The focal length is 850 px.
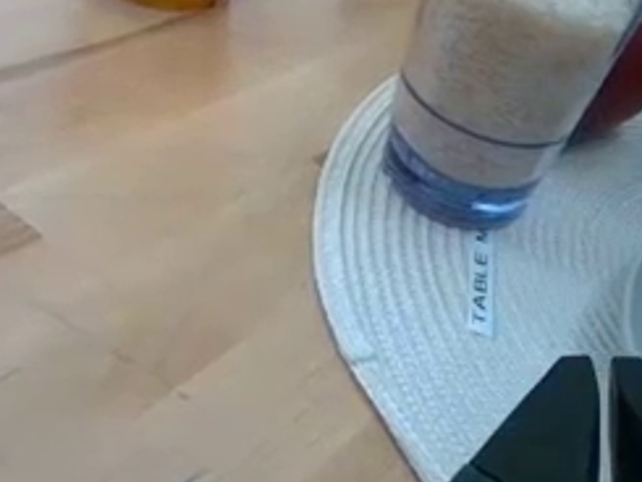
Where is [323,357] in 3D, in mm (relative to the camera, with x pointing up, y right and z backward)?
(-35, 2, -262)

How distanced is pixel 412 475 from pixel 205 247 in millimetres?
100

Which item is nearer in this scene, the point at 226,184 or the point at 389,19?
the point at 226,184

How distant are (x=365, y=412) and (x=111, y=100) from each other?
0.154 m

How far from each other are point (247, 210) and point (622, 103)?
0.568 feet

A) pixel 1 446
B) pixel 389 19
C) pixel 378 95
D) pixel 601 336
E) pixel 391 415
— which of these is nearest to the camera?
pixel 1 446

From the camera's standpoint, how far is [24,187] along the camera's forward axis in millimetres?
290

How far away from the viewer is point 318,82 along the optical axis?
0.370m

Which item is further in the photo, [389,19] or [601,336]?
[389,19]

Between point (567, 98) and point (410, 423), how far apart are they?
11.9 centimetres

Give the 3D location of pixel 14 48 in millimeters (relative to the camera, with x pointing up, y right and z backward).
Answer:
(69, -107, -339)

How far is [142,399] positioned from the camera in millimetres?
241

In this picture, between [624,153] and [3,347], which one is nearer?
[3,347]

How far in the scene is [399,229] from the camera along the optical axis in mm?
310

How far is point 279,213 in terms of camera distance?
0.305 m

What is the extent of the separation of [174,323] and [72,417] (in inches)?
1.58

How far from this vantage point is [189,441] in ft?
0.769

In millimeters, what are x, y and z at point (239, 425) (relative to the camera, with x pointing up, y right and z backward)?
(-50, -20, -240)

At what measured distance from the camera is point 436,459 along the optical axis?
0.242 m

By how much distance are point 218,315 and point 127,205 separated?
0.172 ft

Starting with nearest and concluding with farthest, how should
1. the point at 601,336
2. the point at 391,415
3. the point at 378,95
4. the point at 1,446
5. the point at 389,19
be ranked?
1. the point at 1,446
2. the point at 391,415
3. the point at 601,336
4. the point at 378,95
5. the point at 389,19

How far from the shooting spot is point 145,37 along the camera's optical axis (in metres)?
0.364

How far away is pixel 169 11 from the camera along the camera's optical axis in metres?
0.382
